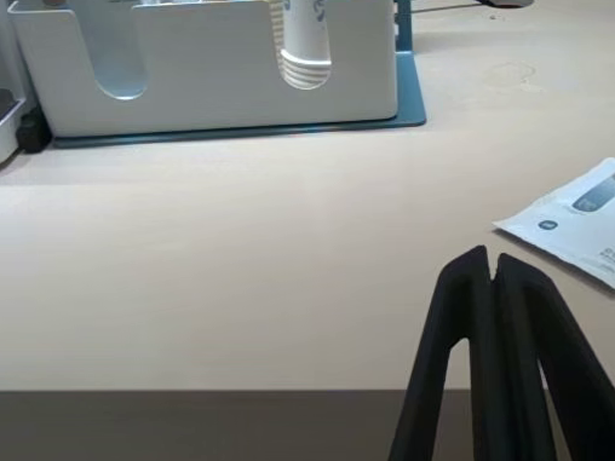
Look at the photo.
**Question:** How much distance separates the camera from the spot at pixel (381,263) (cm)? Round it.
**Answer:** roughly 49 centimeters

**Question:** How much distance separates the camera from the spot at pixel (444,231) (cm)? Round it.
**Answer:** roughly 51 centimeters

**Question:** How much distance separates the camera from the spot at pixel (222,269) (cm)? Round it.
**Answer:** roughly 50 centimeters

